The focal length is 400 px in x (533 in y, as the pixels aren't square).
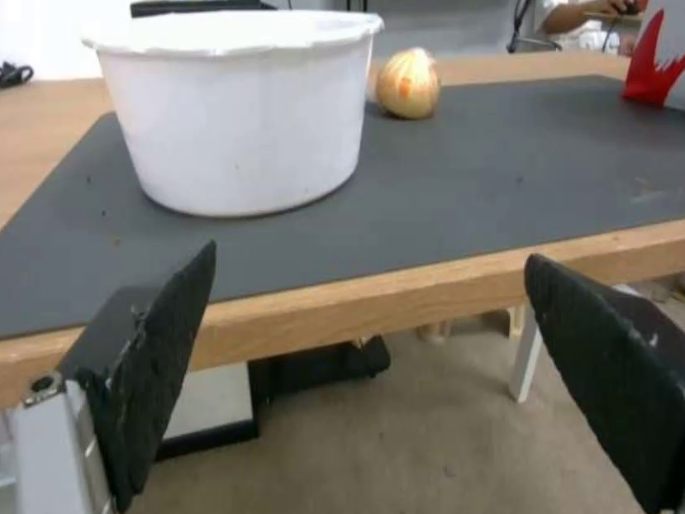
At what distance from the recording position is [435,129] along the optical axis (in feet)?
1.50

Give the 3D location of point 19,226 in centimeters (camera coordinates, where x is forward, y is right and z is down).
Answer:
(28.9, -23.7, -1.7)

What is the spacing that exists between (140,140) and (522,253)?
0.27m

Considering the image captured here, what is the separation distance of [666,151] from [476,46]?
3.06 meters

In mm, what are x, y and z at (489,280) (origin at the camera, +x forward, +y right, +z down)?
(260, 94, 11)

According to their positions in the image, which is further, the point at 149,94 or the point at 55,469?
the point at 149,94

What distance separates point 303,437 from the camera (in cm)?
112.3

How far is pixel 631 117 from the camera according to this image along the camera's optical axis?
0.50 m

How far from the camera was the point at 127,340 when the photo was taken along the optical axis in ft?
0.28

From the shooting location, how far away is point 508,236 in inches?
11.15

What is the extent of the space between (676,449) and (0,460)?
130 mm

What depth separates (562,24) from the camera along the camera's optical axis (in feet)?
6.12

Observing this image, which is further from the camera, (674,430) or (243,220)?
(243,220)

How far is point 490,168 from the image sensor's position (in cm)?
37.3

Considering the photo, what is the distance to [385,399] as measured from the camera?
48.00 inches

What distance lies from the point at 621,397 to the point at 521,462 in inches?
44.70

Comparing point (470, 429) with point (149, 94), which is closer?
point (149, 94)
